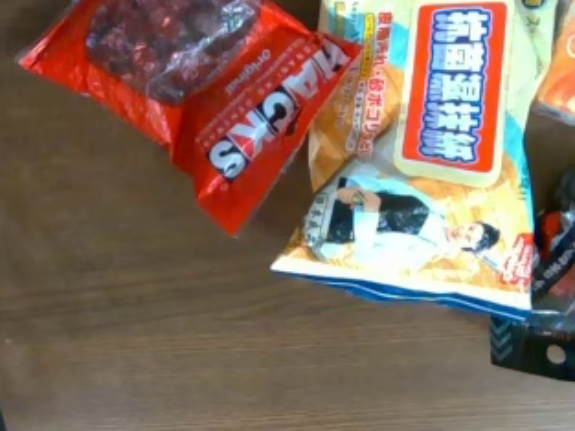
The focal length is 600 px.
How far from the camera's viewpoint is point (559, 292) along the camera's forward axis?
0.989 feet

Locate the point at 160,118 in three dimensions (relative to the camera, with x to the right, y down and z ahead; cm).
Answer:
(-6.6, -5.1, 31.1)

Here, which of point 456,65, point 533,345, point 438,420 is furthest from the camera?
point 438,420

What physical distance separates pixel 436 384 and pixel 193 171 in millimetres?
178

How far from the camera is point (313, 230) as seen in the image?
11.05 inches

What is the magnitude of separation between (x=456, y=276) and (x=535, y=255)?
0.152 feet

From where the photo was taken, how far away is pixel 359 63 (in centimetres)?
30.0

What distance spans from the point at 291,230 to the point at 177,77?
103mm

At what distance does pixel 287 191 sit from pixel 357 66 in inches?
3.12

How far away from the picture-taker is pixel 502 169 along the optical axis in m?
0.278

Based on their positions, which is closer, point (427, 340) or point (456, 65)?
point (456, 65)

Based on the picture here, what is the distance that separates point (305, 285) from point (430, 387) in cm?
9.1

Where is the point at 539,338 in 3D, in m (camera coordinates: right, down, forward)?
(0.134, 0.065, 0.315)

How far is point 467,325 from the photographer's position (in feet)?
1.090

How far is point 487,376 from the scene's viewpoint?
1.091 ft

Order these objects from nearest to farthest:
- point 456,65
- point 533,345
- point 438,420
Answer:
point 456,65
point 533,345
point 438,420

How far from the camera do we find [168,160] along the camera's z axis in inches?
13.28

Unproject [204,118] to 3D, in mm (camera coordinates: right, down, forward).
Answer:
(-42, -50, 305)

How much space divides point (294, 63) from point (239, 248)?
0.353ft

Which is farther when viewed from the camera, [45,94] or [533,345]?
[45,94]

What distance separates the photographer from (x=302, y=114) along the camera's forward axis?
0.959 feet

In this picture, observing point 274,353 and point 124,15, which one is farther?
point 274,353

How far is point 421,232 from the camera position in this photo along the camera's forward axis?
0.928ft
